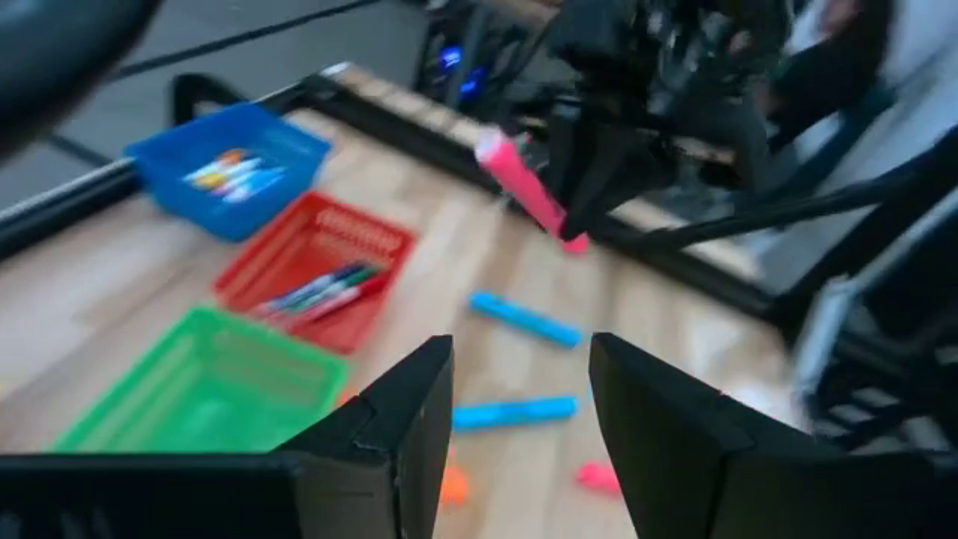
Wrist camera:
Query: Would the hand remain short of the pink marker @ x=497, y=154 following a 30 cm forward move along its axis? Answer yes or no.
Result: No.
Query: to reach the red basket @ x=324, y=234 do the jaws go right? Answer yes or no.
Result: No.
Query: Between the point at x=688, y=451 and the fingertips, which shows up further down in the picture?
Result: The point at x=688, y=451 is further down in the picture.
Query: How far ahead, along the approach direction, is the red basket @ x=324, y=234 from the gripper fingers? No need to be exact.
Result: 14 in in the pointing direction.
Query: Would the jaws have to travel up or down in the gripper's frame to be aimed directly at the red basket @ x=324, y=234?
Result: It's down.
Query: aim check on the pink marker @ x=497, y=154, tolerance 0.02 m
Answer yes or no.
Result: No.
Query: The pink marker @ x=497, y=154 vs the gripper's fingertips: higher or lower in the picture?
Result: In the picture, the pink marker @ x=497, y=154 appears higher than the gripper's fingertips.
